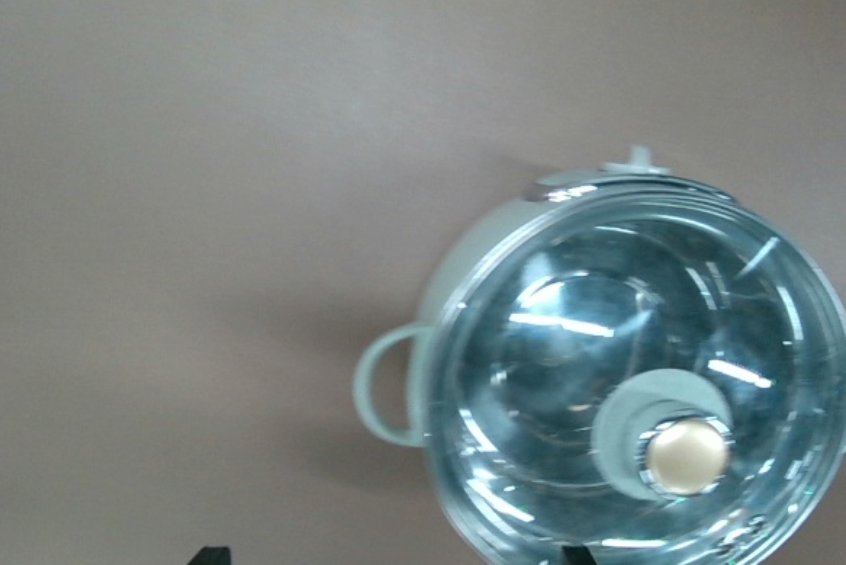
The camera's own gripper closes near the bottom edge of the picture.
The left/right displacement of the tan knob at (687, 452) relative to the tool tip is 12.5 cm to the right.
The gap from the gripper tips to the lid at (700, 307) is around 27.5 cm.
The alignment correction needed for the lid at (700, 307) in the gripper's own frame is 17.9 cm to the right and 7.0 cm up.
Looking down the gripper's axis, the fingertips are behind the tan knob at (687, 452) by 8.9 cm.
